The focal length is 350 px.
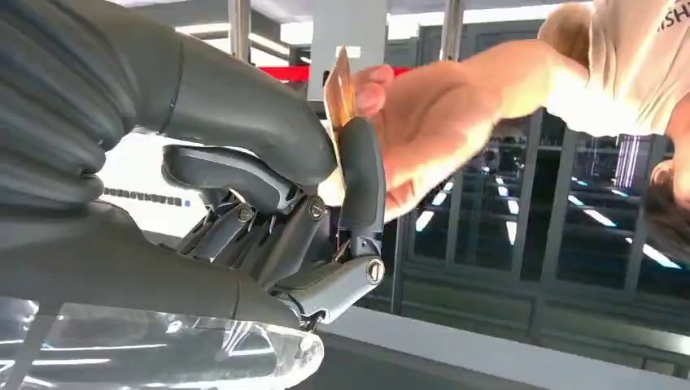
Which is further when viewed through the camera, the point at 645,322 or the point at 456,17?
the point at 645,322

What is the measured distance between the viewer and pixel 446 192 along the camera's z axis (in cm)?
338.6

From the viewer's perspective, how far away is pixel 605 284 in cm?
299.9

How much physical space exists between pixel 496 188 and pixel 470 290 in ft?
3.258

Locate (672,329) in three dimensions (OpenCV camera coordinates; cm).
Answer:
(271.1, 109.3, 289.5)

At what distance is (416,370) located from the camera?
3.176 meters

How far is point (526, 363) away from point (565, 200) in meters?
1.477

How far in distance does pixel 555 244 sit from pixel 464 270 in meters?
0.823

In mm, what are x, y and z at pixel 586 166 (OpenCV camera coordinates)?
(2075, -275, 3006)

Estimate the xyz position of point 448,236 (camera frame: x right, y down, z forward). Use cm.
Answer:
(99.5, 37.6, 339.5)

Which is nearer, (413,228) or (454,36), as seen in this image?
(454,36)

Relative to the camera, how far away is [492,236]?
3274 millimetres

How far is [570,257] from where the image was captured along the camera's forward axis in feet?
10.060

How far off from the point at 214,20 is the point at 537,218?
327.3cm

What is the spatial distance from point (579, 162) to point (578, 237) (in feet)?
2.161

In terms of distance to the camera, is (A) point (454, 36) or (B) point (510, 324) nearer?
(A) point (454, 36)

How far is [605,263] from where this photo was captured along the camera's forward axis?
2.987 meters

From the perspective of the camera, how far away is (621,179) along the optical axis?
114.77 inches

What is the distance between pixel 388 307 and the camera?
3570 millimetres

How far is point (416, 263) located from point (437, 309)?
481 millimetres

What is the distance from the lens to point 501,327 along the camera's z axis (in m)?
3.264
